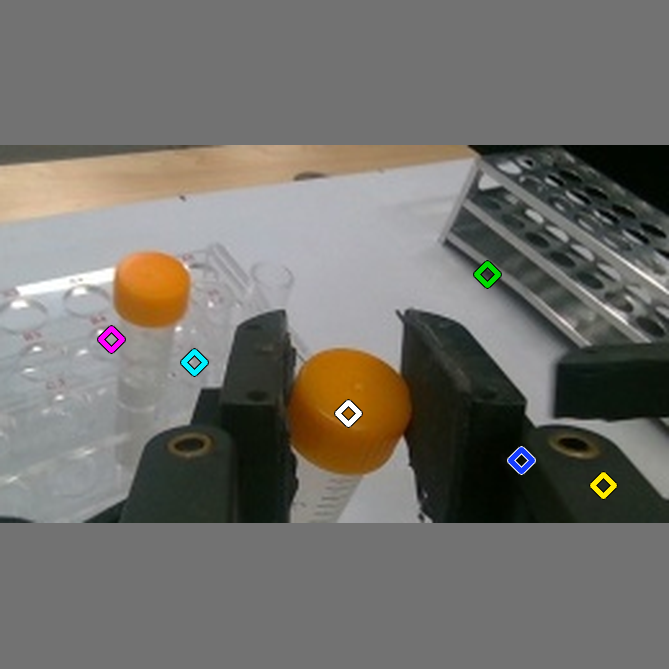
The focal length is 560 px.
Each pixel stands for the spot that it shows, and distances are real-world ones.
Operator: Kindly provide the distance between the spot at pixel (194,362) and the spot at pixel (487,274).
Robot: 29.6 cm.
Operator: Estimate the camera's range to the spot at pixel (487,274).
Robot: 43.9 cm.
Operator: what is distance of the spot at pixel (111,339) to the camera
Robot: 19.7 cm.
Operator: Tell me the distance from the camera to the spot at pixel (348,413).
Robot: 9.5 cm.
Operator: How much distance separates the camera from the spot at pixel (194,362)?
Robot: 20.1 cm.
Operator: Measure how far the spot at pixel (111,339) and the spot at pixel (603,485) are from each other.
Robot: 17.2 cm.
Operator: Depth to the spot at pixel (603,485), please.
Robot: 6.7 cm.
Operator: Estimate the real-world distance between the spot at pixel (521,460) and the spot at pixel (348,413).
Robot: 2.9 cm.
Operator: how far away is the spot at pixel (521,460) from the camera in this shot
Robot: 7.7 cm.
